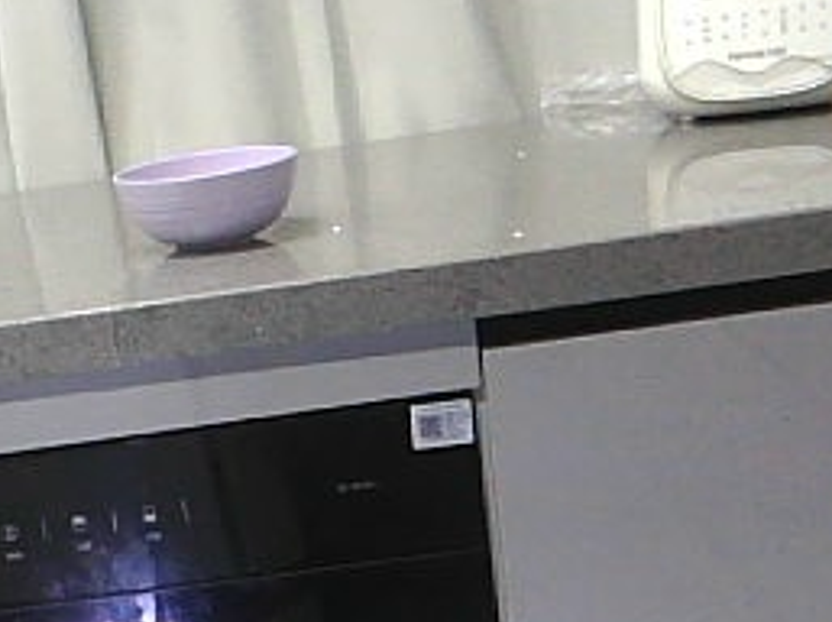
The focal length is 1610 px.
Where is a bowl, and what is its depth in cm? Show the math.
Position in the image: (215, 195)
Opposite edges: (127, 207), (288, 189)
Size in pixels = sqrt((288 - 127)^2 + (207 - 189)^2) = 162 px
Actual size ≈ 11.2 cm
Depth = focal length * actual size / size in pixels = 1610 * 11.2 / 162 = 111.3 cm
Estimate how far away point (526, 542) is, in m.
1.062
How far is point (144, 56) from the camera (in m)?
1.595
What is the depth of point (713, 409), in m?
1.028
